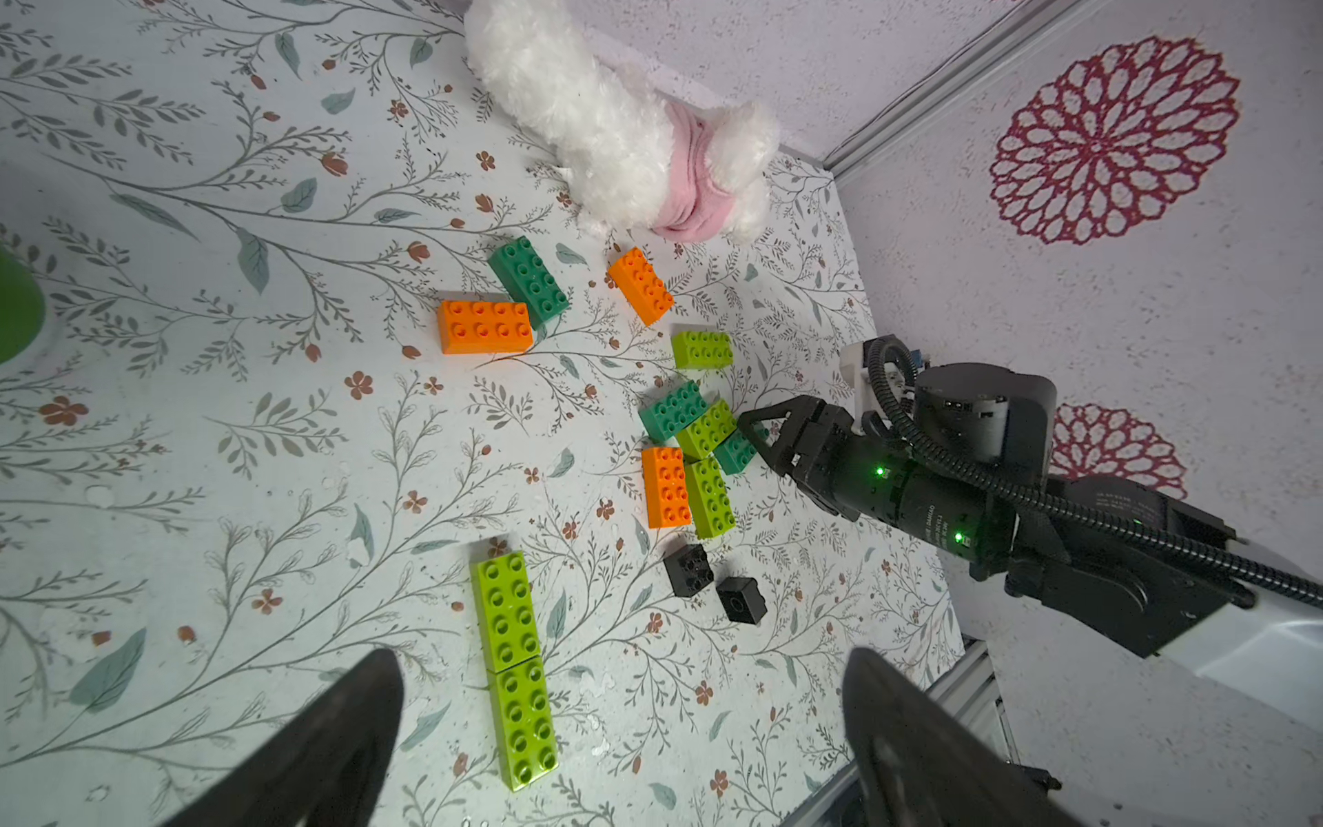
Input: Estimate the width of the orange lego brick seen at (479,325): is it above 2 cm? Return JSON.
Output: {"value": true}
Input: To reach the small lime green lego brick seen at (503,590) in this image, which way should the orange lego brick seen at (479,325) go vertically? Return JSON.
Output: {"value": "down"}
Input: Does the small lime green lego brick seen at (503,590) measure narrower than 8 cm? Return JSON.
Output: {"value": true}
